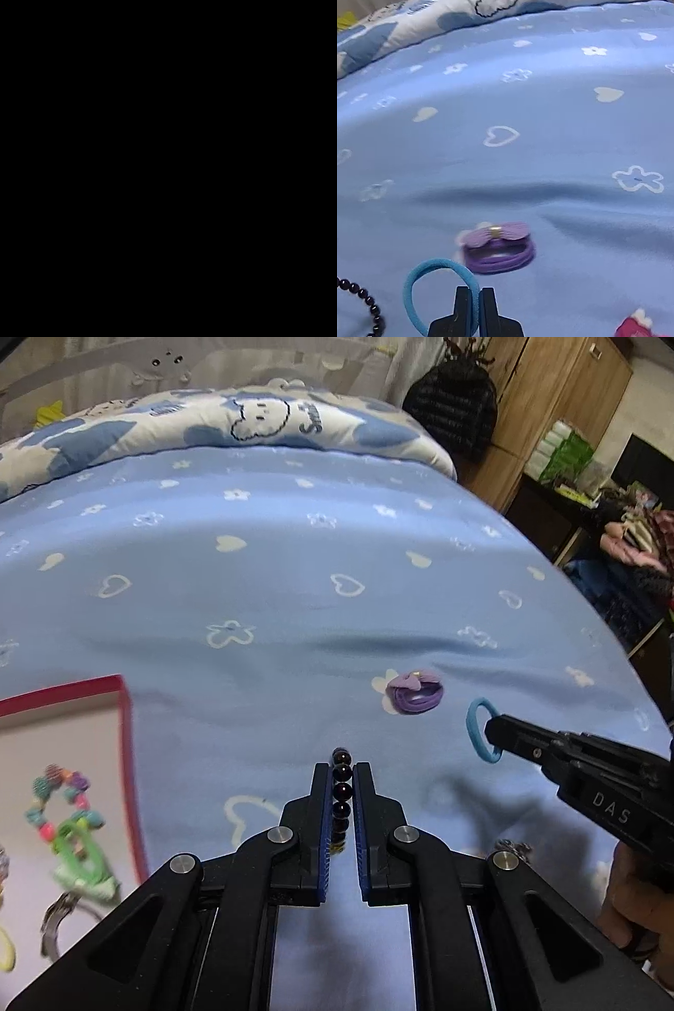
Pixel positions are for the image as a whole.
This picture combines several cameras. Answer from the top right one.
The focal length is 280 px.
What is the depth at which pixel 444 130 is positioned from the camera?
33.5 centimetres

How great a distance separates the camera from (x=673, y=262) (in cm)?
14.5

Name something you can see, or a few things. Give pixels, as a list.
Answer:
- blue hair tie (433, 288)

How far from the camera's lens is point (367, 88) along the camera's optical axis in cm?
60.3

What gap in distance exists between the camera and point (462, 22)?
78.1 centimetres

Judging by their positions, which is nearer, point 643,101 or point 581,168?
point 581,168

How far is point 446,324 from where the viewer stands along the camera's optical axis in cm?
8.4

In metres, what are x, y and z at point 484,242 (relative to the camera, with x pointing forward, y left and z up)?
(0.180, 0.014, -0.048)

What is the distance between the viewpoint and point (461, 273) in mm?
121

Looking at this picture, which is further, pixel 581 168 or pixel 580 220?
pixel 581 168

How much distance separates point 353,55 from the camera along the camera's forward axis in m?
0.816

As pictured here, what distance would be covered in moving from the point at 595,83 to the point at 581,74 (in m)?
0.032

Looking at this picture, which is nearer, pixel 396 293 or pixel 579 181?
pixel 396 293

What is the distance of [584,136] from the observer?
0.263 metres

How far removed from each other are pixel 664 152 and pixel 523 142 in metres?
0.135

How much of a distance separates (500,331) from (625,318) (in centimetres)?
9.0

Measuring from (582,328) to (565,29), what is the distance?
57.8cm

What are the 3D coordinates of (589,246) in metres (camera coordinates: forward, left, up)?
(0.173, -0.056, -0.049)
